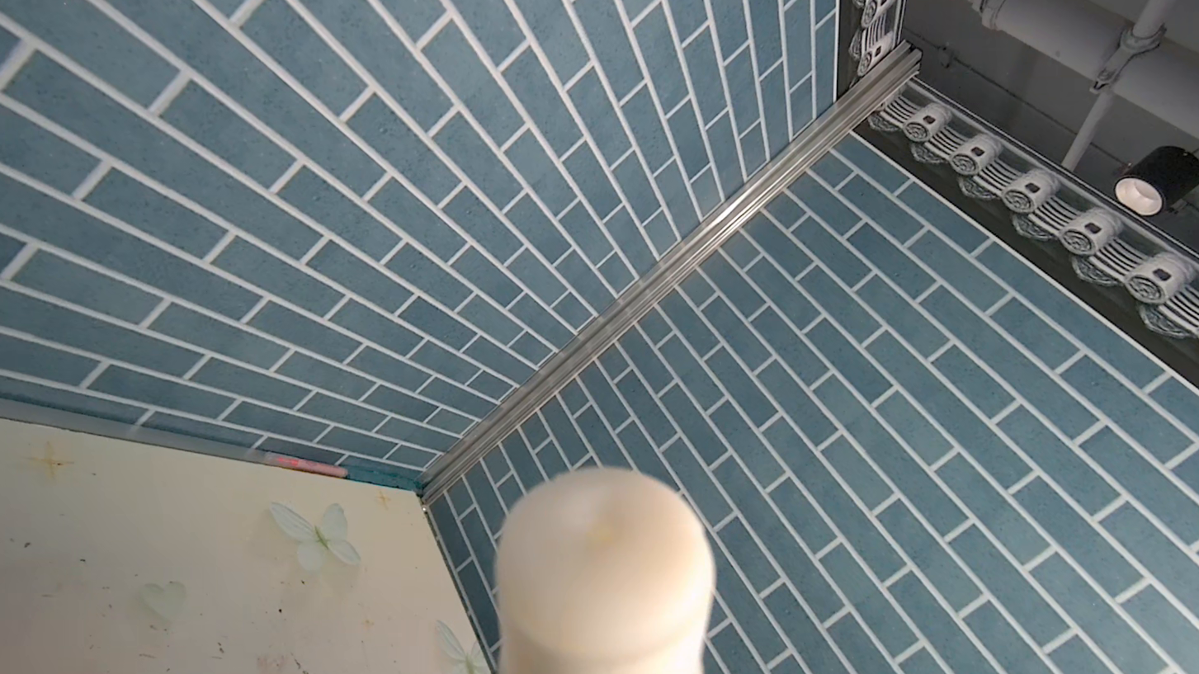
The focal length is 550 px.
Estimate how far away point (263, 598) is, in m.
0.523
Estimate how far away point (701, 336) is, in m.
0.804
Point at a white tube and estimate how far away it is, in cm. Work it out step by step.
Position in the image: (604, 554)
Endpoints: (501, 643), (703, 643)
Size in pixels = 703 - 501 = 202 px
True size: about 2.1 cm
Depth = focal length * true size / size in pixels = 550 * 2.1 / 202 = 5.7 cm
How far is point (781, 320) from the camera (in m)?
0.764
